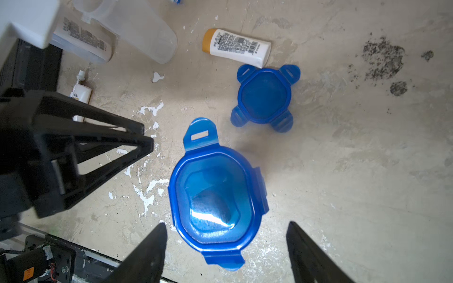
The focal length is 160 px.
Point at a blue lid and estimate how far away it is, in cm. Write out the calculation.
Position in the image: (216, 187)
Opposite edges: (192, 247), (236, 151)
Span in the image = √((236 − 192)² + (247 − 151)²) = 106 px
True span ≈ 8.6 cm
Depth = focal length × true span ÷ span in the image = 160 × 8.6 ÷ 106 = 13.0 cm
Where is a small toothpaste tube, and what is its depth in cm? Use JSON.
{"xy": [225, 44], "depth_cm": 27.0}
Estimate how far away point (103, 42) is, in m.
0.368
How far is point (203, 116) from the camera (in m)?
0.304
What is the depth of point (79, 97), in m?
0.387
